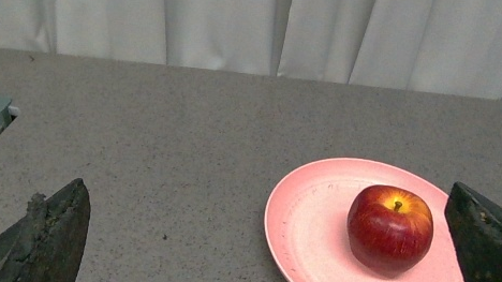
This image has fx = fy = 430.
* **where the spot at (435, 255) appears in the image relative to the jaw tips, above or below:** below
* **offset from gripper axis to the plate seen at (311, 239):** right by 81 millimetres; down by 267 millimetres
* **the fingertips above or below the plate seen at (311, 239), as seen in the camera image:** above
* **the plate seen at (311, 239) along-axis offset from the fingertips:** 243 millimetres
